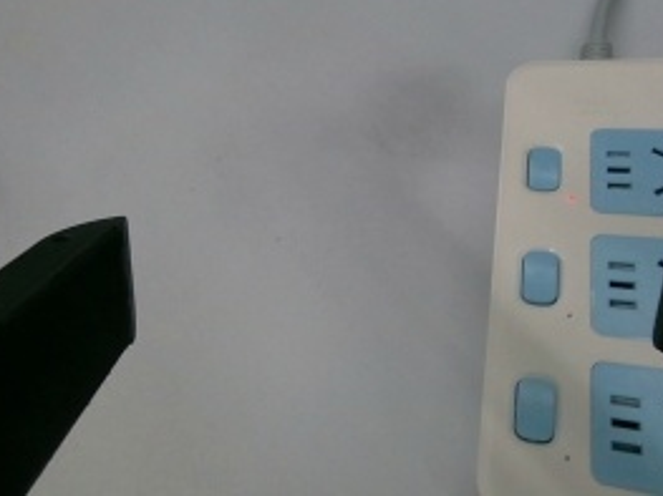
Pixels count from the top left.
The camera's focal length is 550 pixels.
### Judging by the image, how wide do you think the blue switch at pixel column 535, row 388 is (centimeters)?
I'd estimate 1.2 cm.

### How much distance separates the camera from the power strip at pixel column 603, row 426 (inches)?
Looks like 6.1 in.

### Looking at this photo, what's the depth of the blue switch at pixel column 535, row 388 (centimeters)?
About 16.4 cm.

